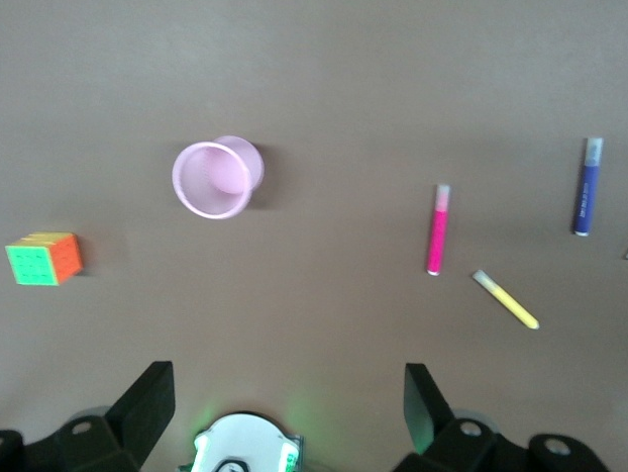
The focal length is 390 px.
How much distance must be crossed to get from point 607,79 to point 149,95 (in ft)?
1.90

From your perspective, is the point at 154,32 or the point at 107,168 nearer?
the point at 154,32

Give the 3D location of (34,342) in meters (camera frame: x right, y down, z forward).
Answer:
(-0.485, 0.184, 0.671)

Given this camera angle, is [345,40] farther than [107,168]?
No

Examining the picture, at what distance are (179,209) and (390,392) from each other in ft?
1.50

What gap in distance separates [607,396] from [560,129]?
452 millimetres

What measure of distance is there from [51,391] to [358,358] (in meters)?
0.56

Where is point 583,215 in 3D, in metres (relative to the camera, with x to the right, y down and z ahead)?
(0.366, -0.027, 0.528)

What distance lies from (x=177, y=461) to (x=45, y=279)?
43.8cm

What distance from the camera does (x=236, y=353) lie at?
0.65 metres

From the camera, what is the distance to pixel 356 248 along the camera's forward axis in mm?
575

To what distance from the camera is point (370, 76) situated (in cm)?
49.4

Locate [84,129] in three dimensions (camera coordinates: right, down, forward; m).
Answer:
(-0.319, -0.147, 0.540)

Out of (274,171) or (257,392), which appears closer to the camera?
(274,171)

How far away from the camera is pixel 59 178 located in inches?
22.29

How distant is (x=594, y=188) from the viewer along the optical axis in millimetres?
513

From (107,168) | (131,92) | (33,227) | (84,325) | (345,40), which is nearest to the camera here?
(345,40)

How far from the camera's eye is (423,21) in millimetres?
469

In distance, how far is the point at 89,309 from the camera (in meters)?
0.64

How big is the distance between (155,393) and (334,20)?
1.547 ft

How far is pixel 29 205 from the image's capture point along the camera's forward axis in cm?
58.3

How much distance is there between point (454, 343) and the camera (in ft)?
2.03

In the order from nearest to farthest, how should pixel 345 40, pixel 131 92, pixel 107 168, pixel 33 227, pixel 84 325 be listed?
pixel 345 40 < pixel 131 92 < pixel 107 168 < pixel 33 227 < pixel 84 325
